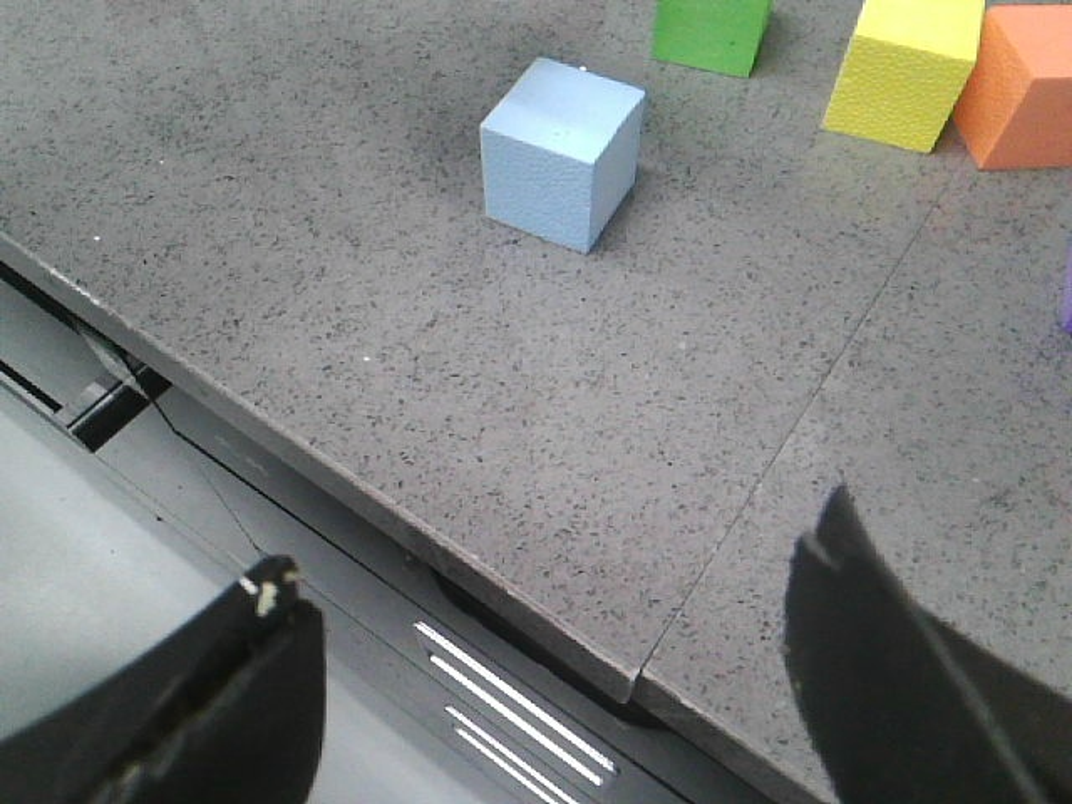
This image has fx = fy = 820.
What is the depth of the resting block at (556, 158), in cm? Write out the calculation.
True size ≈ 8.3 cm
Edge pixels: (530, 233), (587, 71)
Size in the image = √((587 - 530)² + (233 - 71)²) = 172 px
Distance from the camera = focal length · true size / size in the image = 820 · 8.3 / 172 = 39.6 cm
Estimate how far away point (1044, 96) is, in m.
0.413
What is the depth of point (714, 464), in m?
0.351
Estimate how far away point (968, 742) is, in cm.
7.0
